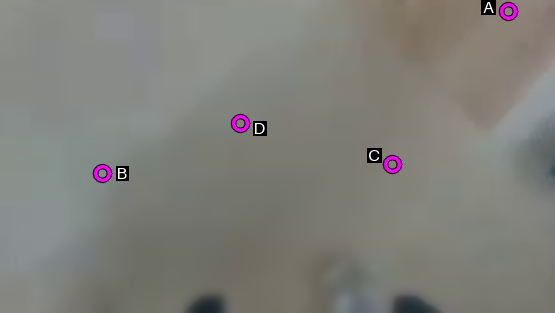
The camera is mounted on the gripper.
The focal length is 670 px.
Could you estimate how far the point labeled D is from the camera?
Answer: Approx. 125 millimetres.
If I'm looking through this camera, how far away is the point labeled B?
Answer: Approx. 120 millimetres.
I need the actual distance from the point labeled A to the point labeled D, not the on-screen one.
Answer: Approx. 58 millimetres.
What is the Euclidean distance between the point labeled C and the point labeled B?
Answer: Approx. 54 millimetres.
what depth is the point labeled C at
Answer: Approx. 129 millimetres.
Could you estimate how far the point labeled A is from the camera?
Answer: Approx. 136 millimetres.
